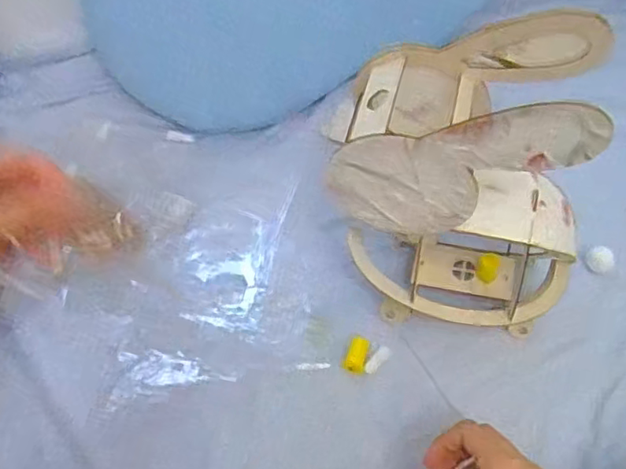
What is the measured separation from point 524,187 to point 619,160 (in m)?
0.280

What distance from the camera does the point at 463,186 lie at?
41.1 cm

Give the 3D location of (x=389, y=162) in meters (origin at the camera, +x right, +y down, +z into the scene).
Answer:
(0.053, -0.050, 0.411)

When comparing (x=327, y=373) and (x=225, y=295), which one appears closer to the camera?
(x=327, y=373)

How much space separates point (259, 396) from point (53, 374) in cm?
20.1

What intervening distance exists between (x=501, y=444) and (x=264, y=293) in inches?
11.69

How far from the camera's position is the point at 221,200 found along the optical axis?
0.700 metres

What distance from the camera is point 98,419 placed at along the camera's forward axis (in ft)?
1.874

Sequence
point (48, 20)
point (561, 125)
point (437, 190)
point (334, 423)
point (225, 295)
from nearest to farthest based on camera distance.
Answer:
point (561, 125)
point (437, 190)
point (334, 423)
point (225, 295)
point (48, 20)

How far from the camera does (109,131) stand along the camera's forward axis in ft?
2.614

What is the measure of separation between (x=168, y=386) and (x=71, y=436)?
0.091 m

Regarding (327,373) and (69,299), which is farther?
(69,299)

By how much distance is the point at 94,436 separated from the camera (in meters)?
0.562

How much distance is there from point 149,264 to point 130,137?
203mm

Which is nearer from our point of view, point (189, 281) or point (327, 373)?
point (327, 373)

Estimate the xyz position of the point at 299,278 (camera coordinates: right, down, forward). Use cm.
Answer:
(-1.2, 4.6, 62.6)

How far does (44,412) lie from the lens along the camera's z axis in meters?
0.580

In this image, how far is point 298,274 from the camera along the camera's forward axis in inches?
24.78

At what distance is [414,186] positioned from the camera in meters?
0.424

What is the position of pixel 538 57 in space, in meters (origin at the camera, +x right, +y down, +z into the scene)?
(0.160, -0.126, 0.410)

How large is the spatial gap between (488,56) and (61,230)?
49.2 centimetres

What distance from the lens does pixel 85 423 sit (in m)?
0.570

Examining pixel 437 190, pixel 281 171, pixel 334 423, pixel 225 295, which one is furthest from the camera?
pixel 281 171
